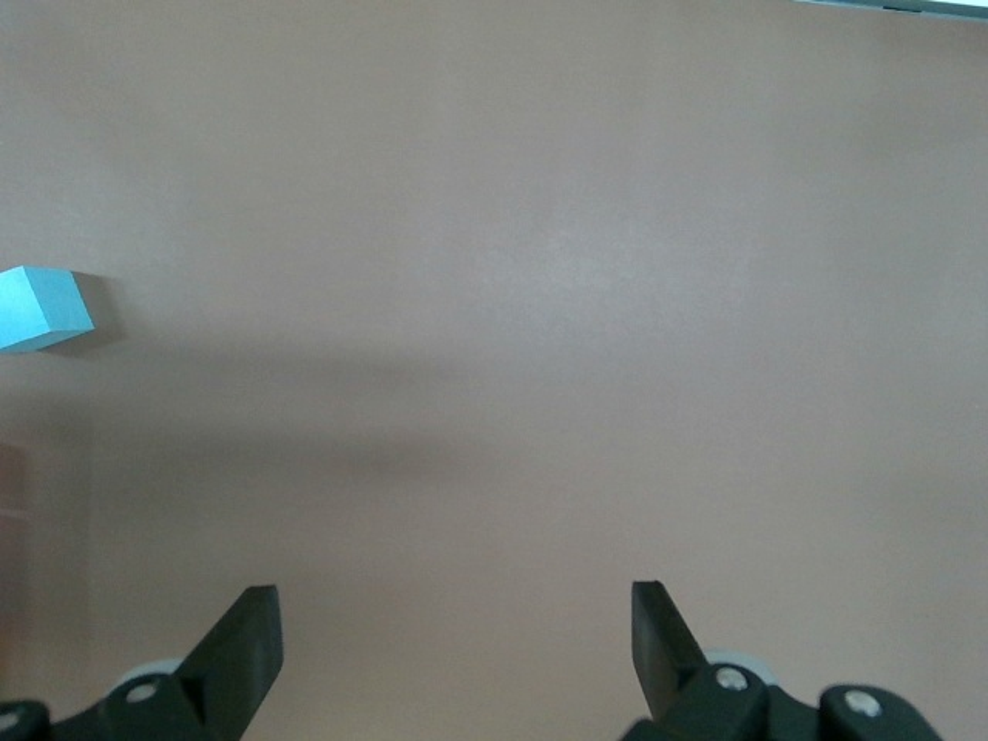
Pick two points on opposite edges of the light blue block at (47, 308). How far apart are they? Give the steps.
Physical size: about 6.8 cm
Edges: (47, 269), (47, 346)
Apparent size = 346 - 269 = 77 px
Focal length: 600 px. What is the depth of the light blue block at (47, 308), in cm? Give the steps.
Distance from the camera = focal length * physical size / apparent size = 600 * 6.8 / 77 = 53.0 cm
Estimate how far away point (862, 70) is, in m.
0.556
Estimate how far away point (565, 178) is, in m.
0.559
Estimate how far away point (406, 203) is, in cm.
55.8
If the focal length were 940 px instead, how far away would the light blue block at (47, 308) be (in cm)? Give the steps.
Distance from the camera = focal length * physical size / apparent size = 940 * 6.8 / 77 = 83.0 cm
